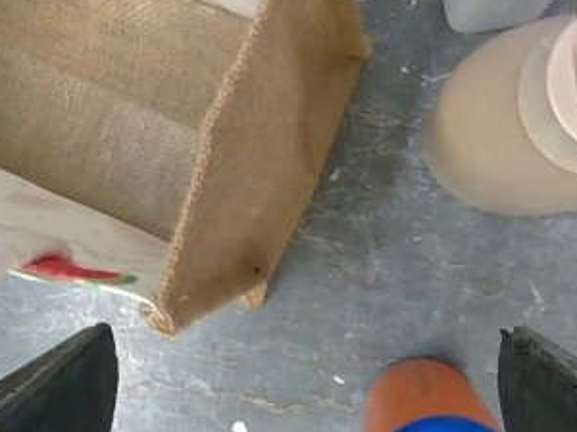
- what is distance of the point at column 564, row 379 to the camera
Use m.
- 0.110 m
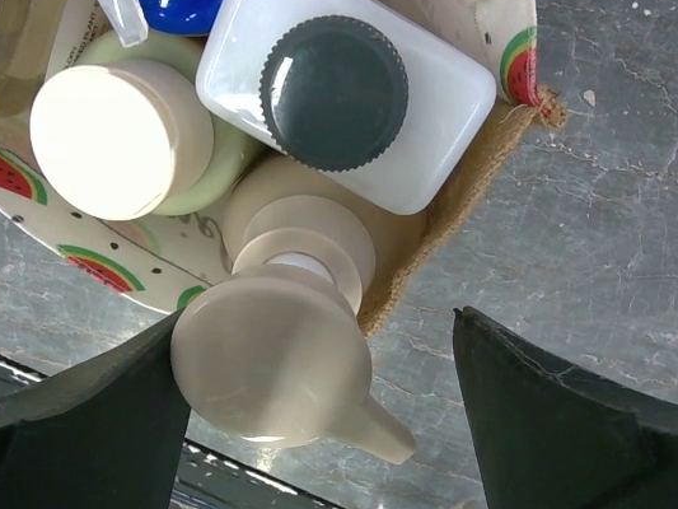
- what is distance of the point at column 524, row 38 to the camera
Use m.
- 0.139 m
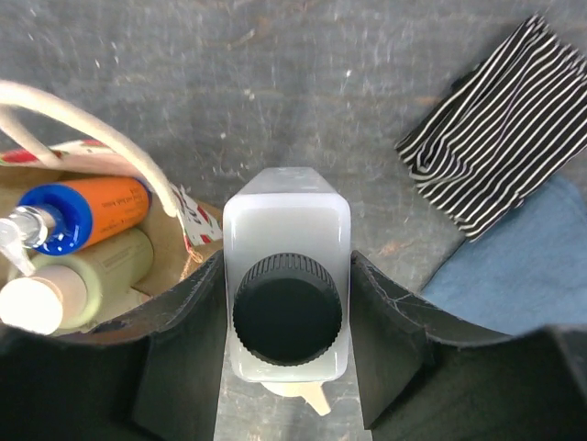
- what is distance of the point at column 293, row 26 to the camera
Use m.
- 0.376 m
